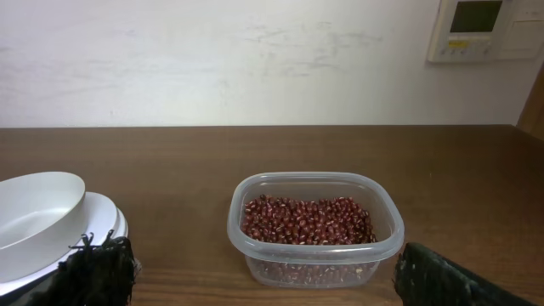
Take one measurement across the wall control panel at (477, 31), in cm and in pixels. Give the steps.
True size ≈ 13.6 cm
Edges: (433, 31), (505, 31)
Size in the image = 505 - 433 = 72 px
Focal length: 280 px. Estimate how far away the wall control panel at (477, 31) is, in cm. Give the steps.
Depth = focal length * true size / size in the image = 280 * 13.6 / 72 = 52.9 cm
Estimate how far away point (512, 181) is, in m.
0.43
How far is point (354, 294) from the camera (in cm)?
26.8
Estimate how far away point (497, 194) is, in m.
0.40
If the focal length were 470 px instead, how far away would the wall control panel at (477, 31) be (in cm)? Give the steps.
Depth = focal length * true size / size in the image = 470 * 13.6 / 72 = 88.8 cm
